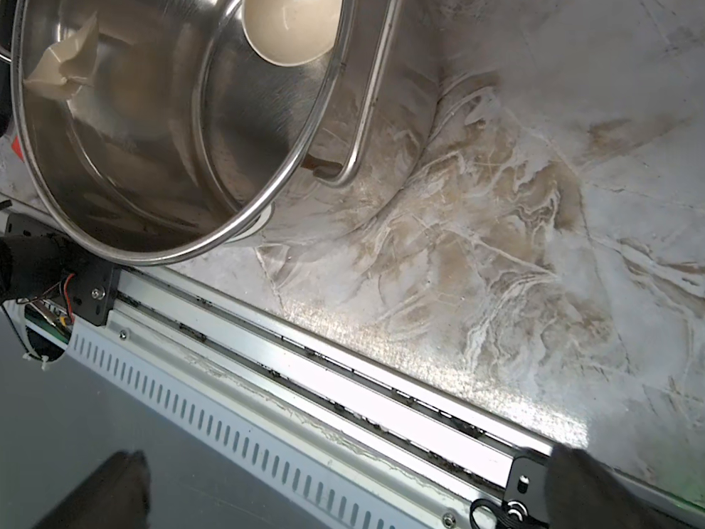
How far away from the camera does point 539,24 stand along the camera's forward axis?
1.047 ft

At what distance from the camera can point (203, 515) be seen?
18.49 inches

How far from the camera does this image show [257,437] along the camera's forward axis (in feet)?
1.443

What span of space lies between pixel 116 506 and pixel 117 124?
0.348m

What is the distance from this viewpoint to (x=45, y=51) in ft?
1.069

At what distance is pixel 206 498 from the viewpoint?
1.535 ft

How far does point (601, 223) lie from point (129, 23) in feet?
1.268

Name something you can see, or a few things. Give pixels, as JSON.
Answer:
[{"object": "cream ladle", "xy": [290, 15]}]

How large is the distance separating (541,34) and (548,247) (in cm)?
13.9

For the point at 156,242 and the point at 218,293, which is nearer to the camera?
the point at 156,242

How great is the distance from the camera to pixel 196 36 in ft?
1.380

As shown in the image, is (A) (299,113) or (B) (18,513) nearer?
(A) (299,113)

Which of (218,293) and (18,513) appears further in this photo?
(18,513)

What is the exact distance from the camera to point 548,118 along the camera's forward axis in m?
0.321

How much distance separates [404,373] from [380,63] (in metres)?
0.248

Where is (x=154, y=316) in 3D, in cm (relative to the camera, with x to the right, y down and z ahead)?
(-20.3, 4.6, 49.7)

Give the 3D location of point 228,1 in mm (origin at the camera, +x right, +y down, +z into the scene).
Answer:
(-115, -227, 416)

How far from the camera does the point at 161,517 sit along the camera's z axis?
1.620 feet
